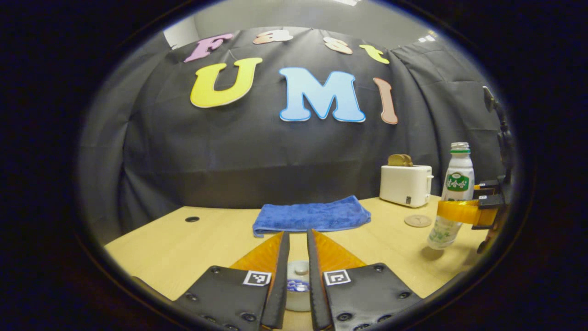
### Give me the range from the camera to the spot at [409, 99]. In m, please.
0.628 m.

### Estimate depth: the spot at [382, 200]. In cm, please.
58.8 cm.

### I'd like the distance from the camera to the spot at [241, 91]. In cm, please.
52.4 cm.

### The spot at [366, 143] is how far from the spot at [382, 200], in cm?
31.3 cm.

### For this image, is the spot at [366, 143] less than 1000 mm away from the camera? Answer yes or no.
Yes.

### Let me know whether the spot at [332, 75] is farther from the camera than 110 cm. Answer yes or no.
No.

